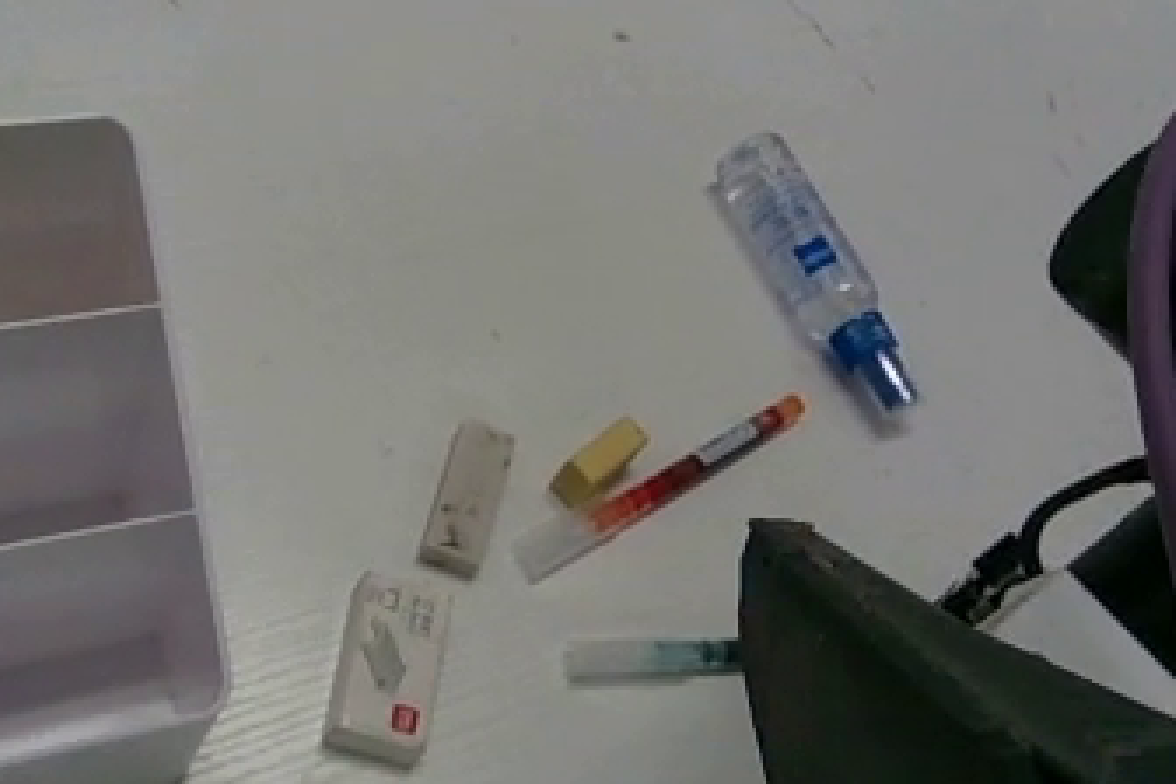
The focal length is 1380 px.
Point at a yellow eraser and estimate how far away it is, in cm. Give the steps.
Location: (586, 474)
Edges: (560, 501), (637, 424)
Size in the image = sqrt((637 - 560)**2 + (501 - 424)**2) = 109 px
Actual size ~ 3.9 cm
Depth = focal length * actual size / size in the image = 1380 * 3.9 / 109 = 49.4 cm
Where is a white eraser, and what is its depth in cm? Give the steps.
Location: (400, 621)
Edges: (371, 755), (406, 583)
Size in the image = sqrt((406 - 371)**2 + (755 - 583)**2) = 176 px
Actual size ~ 5.6 cm
Depth = focal length * actual size / size in the image = 1380 * 5.6 / 176 = 43.9 cm
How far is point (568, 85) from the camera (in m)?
0.606
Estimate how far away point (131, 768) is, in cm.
37.7
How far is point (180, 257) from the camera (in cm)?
50.9
